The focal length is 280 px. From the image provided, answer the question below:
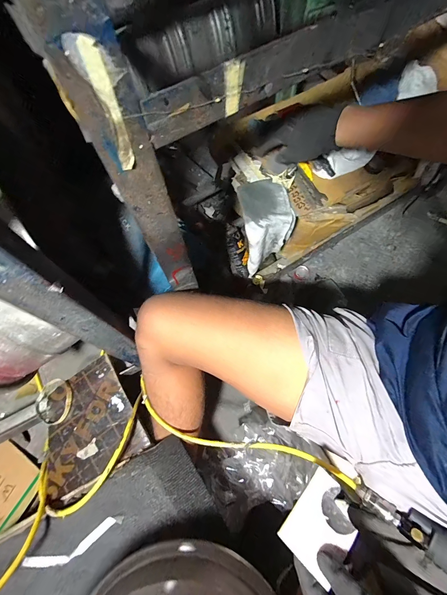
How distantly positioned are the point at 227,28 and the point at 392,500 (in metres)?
1.097

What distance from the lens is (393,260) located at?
0.871 m

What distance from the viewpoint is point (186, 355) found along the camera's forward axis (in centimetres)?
46.6

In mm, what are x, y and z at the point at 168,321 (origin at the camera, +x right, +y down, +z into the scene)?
(-90, 39, 453)

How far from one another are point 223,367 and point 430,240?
2.755 feet

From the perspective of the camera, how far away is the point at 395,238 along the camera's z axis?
89.5cm

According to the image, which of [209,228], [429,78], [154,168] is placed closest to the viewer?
[154,168]

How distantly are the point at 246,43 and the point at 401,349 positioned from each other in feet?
3.149

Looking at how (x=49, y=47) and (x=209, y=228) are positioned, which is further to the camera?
(x=209, y=228)

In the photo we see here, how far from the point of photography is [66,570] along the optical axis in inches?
18.51

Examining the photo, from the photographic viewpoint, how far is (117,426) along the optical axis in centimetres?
56.7

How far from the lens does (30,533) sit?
466mm

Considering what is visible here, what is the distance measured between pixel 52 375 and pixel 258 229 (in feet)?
2.418

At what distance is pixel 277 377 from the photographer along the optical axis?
1.387 ft

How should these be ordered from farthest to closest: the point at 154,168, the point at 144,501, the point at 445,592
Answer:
the point at 144,501 → the point at 445,592 → the point at 154,168

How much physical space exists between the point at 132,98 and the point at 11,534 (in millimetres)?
726

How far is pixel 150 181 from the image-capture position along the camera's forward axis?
289 millimetres

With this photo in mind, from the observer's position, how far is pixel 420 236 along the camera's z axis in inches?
35.00

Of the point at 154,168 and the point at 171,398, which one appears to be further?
the point at 171,398

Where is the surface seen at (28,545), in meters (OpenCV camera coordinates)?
(-0.320, 0.407, 0.454)

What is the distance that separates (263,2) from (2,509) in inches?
57.79

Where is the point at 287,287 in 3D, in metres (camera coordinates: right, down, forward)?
(0.193, -0.031, 0.838)
